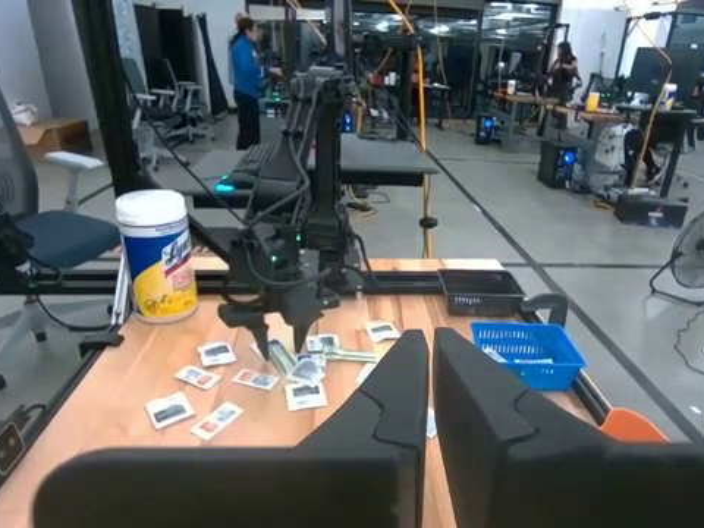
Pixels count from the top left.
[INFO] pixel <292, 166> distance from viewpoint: 0.68 meters
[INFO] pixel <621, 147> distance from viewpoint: 4.81 meters
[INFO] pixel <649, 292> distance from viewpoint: 2.87 meters
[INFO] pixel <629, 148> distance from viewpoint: 4.57 meters
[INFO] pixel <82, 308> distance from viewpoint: 2.45 meters
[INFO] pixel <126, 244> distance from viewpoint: 0.79 meters
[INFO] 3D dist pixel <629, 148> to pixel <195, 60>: 5.08 meters
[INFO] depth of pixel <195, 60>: 5.95 meters
